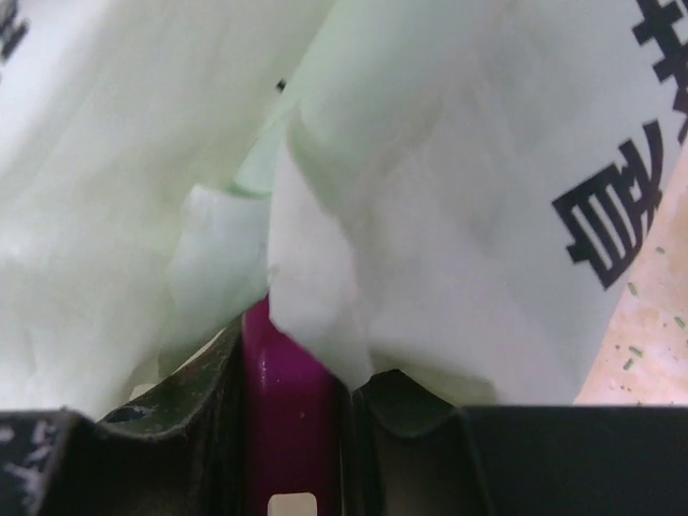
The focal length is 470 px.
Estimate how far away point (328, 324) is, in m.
0.094
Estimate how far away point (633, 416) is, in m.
0.035
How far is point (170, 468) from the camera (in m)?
0.047
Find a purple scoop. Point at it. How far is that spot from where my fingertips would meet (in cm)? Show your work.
Where the fingertips would meet: at (296, 325), depth ≈ 14.9 cm
Purple scoop: at (290, 386), depth ≈ 10.2 cm
Ahead = object depth - fingertip depth = 10.2 - 14.9 = -4.7 cm
Right of the fingertips ≈ 0.0 cm
Down from the fingertips ≈ 0.7 cm
Distance = sqrt(ahead^2 + right^2 + down^2) = sqrt((-4.7)^2 + 0.0^2 + 0.7^2) = 4.8 cm
